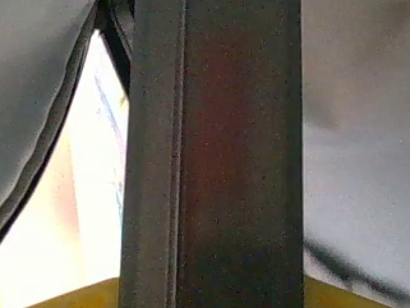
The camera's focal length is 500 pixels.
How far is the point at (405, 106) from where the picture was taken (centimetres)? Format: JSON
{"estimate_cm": 19.0}
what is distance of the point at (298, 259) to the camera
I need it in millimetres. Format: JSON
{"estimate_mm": 69}
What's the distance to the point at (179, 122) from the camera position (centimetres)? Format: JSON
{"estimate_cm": 6.9}
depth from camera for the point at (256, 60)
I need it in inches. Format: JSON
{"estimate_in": 2.8}
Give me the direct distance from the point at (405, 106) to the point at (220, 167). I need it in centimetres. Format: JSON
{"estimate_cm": 14.3}
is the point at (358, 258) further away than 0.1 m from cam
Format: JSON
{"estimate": true}
